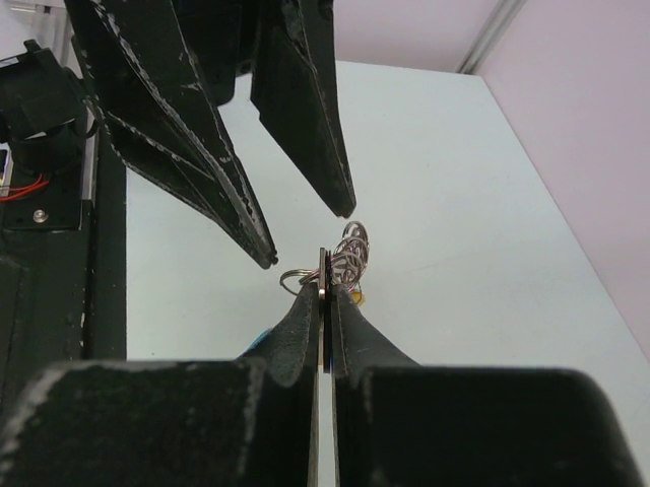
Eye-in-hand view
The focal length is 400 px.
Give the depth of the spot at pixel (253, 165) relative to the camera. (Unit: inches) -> ~22.1 in
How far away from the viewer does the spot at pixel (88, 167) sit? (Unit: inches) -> ~19.2 in
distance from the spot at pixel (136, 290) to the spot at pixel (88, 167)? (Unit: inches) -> ~7.1 in
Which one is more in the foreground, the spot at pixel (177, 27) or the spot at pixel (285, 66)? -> The spot at pixel (177, 27)
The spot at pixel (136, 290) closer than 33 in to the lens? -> Yes
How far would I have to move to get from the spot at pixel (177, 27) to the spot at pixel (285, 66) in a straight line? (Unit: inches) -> ~1.9 in
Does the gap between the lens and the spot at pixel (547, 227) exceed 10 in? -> Yes
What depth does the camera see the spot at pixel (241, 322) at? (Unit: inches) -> ~17.4 in
